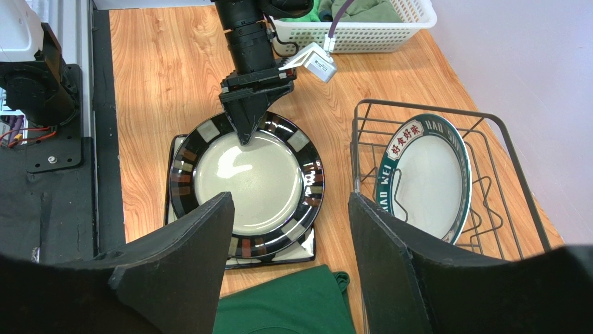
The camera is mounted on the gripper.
Is it the case that the surface at (495, 247) is closer to the camera than the surface at (14, 171)? True or false? Answer: False
Is distance camera to the surface at (241, 265) smaller than 23 centimeters? True or false? Answer: False
How far is the surface at (241, 265) located from the surface at (227, 111) in cm? Leave out the unit. Answer: 21.3
camera distance: the surface at (91, 94) less than the surface at (348, 278)? True or false? Answer: False
depth check: the surface at (227, 111) beyond the surface at (551, 228)? True or false? Answer: False
Checking: how far is the surface at (348, 278) from the surface at (551, 228) in cm? Leave out the unit. Answer: 41.2
